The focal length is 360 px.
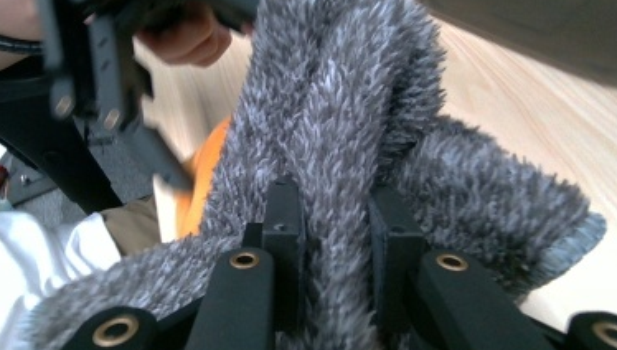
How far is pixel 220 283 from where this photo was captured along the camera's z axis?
63 millimetres

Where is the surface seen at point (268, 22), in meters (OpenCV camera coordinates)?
(-0.010, -0.039, 0.091)

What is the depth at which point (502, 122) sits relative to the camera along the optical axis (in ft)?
0.810

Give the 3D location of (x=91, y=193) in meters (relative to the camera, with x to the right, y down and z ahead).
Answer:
(-0.311, 0.027, 0.498)

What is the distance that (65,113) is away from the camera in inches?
5.93

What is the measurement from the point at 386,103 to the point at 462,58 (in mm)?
239

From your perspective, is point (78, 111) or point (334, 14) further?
point (78, 111)

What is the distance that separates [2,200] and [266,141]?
1.509m

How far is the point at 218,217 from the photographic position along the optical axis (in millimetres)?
96

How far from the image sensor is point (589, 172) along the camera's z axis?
21.8 centimetres

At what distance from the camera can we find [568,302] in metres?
0.183

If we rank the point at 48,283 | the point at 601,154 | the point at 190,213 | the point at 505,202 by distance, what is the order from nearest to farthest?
the point at 505,202
the point at 190,213
the point at 601,154
the point at 48,283

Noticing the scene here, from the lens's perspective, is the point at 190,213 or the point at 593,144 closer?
the point at 190,213

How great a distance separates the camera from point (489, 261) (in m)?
0.083

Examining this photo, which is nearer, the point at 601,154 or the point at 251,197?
the point at 251,197

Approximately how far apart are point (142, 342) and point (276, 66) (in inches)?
2.71

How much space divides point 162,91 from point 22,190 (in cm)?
123.9

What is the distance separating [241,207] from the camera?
95 mm

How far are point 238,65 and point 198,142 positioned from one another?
92 mm

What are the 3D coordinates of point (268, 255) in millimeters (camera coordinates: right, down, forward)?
(-8, 16, 69)

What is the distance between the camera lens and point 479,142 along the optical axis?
0.087 metres

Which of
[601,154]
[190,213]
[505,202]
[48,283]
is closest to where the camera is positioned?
[505,202]

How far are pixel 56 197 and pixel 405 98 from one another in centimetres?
141.1
